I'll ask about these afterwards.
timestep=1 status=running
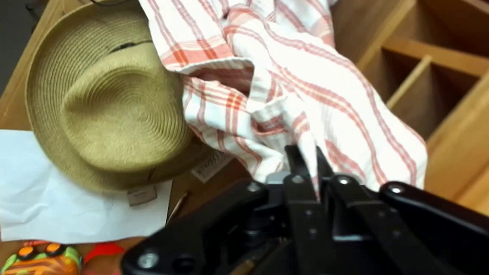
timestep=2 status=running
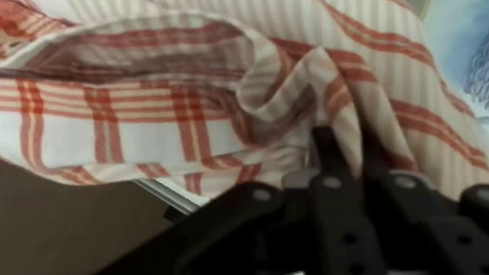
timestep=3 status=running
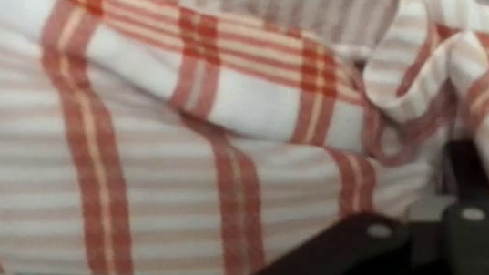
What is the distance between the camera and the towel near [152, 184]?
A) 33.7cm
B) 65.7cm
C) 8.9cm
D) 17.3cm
D) 17.3cm
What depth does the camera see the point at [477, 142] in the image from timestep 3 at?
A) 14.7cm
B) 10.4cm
A) 14.7cm
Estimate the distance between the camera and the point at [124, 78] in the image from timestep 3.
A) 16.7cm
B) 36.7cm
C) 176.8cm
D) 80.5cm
A) 16.7cm
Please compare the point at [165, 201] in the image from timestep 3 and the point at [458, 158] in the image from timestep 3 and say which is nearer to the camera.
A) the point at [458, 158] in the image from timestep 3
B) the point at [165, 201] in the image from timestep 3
A) the point at [458, 158] in the image from timestep 3
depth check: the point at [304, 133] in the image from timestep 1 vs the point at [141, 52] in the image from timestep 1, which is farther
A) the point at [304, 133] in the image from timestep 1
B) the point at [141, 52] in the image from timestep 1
B) the point at [141, 52] in the image from timestep 1
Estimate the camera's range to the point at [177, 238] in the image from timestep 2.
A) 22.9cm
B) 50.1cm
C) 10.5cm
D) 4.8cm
C) 10.5cm
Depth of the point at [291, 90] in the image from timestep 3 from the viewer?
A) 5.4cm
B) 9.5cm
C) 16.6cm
C) 16.6cm
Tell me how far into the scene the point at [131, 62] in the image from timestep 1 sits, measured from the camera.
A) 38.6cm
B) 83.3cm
A) 38.6cm
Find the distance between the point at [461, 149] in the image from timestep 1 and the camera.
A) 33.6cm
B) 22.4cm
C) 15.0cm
B) 22.4cm
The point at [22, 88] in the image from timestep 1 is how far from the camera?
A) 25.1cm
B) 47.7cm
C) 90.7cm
B) 47.7cm
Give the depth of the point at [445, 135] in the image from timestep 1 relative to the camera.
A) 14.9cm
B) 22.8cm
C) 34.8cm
B) 22.8cm
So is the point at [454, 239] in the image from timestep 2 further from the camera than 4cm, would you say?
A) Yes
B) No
A) Yes
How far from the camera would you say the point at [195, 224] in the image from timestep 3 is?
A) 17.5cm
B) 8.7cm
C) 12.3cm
A) 17.5cm
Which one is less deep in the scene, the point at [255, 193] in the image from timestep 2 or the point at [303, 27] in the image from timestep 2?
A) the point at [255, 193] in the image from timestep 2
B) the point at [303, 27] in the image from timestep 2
A) the point at [255, 193] in the image from timestep 2
